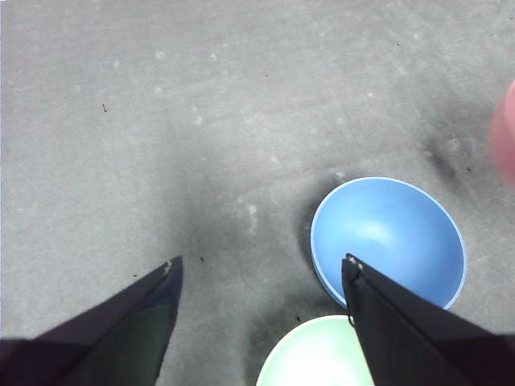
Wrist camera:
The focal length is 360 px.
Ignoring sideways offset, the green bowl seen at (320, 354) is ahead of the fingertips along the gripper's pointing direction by 169 millimetres.
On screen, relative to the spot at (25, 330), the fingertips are higher.
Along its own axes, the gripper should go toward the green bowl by 56 millimetres right and 204 millimetres down.
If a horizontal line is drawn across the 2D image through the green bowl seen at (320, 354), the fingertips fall above it.
